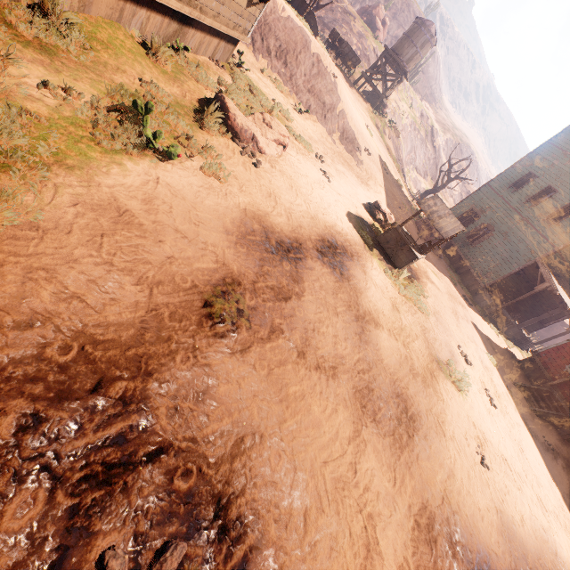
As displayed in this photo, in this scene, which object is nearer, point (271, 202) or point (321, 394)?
point (321, 394)

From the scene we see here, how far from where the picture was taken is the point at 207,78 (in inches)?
294

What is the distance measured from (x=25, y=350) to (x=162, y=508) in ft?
5.03

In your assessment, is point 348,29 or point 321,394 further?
point 348,29

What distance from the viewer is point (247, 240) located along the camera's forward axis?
4793mm

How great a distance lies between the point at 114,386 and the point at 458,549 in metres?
4.98

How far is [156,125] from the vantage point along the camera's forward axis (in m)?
4.74

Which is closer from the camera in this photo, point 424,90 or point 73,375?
point 73,375

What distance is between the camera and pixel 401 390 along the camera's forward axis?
5.43 metres

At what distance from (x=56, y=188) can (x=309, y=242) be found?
14.9 feet

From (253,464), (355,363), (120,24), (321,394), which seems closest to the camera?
(253,464)

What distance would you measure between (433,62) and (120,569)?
84.7 m

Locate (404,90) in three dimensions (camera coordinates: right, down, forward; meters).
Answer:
(16.98, -27.59, 40.41)

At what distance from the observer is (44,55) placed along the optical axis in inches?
154

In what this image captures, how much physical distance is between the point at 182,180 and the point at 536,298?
78.2ft

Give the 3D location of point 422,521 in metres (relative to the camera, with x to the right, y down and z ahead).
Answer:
(1.82, 3.13, 3.78)

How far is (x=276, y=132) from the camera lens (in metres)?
8.47

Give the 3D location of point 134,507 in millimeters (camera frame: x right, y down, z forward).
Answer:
(-1061, 1562, 2004)

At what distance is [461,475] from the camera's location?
5.10 m

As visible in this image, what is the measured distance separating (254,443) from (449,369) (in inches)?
271

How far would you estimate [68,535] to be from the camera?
1.73 metres

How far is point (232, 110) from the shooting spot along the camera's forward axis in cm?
636

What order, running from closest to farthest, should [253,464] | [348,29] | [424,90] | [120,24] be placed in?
1. [253,464]
2. [120,24]
3. [348,29]
4. [424,90]
